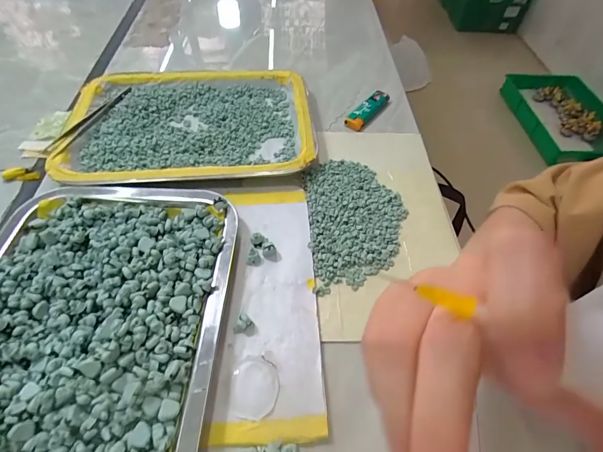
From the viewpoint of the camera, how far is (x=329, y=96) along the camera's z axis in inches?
17.55

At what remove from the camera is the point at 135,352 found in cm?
22.8

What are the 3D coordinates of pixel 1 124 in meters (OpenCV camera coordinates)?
(-0.338, -0.114, 0.394)

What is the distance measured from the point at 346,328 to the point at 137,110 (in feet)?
1.108

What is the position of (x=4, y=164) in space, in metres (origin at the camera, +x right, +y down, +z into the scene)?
(-0.308, -0.064, 0.363)

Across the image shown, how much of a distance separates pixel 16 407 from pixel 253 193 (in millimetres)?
227

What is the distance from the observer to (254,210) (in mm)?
328

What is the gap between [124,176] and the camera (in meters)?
0.331

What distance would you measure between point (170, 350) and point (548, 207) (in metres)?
0.310

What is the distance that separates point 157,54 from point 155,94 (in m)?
0.140

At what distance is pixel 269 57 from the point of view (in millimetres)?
2439

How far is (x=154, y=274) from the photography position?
25.9 centimetres

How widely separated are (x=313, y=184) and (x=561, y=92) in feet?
8.081

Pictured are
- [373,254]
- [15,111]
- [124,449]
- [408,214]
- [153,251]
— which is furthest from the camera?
[15,111]

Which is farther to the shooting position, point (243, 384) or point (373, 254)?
point (373, 254)

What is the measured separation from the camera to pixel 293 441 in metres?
0.219

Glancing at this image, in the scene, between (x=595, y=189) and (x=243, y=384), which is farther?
(x=595, y=189)

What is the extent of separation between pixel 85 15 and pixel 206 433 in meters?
0.659

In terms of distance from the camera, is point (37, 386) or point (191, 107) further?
point (191, 107)

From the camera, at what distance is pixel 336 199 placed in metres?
0.338

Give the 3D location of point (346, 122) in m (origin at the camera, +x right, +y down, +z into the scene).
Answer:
(0.054, -0.124, 0.415)

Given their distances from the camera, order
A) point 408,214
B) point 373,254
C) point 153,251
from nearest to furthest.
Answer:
1. point 153,251
2. point 373,254
3. point 408,214

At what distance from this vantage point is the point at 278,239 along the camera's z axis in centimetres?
31.2
